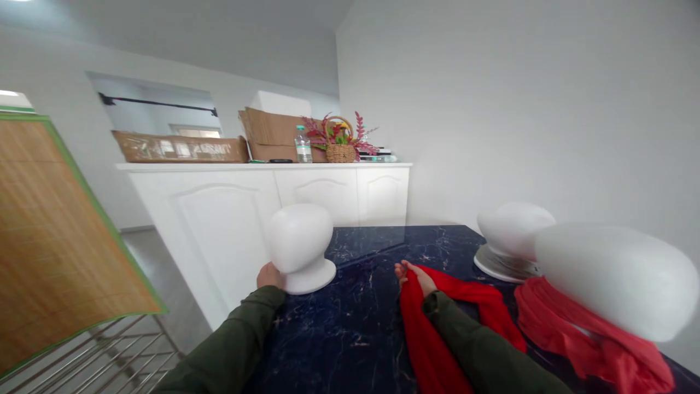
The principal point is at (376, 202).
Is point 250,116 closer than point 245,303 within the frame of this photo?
No

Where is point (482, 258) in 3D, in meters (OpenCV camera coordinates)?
(0.344, 0.240, 0.557)

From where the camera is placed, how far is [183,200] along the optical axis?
0.648m

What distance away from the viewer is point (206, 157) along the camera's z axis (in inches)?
25.06

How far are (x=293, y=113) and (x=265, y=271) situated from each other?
874 mm

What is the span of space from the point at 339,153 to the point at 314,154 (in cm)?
16.7

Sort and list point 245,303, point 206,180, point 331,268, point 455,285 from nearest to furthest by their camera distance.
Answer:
point 245,303, point 455,285, point 331,268, point 206,180

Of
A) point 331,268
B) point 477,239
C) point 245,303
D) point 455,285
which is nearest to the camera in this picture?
point 245,303

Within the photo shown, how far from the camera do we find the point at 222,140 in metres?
0.630

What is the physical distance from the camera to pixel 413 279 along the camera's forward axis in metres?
0.390

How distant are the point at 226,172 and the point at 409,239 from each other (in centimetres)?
82.8

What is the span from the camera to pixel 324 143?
859mm

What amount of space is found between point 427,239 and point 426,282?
0.410m

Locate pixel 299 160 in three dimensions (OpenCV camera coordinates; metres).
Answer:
(-0.375, -0.271, 0.837)

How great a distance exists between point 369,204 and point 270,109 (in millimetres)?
773

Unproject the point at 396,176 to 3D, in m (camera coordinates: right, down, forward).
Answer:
(0.135, -0.225, 1.125)

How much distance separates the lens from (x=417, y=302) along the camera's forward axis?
1.128 feet

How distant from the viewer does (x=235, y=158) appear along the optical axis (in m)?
0.675

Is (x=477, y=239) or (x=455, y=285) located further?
(x=477, y=239)

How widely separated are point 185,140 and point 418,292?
944 mm

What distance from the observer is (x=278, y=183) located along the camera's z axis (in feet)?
2.510

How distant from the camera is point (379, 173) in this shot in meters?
1.038
